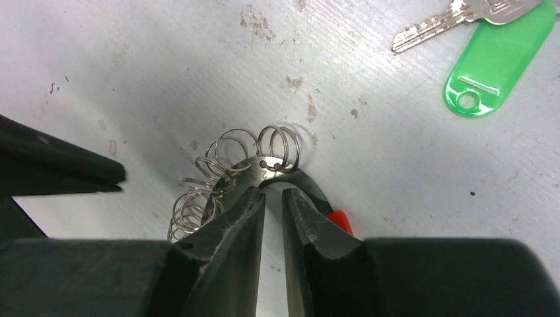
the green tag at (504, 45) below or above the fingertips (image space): above
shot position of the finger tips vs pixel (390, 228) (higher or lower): higher
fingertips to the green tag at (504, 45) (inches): 4.6
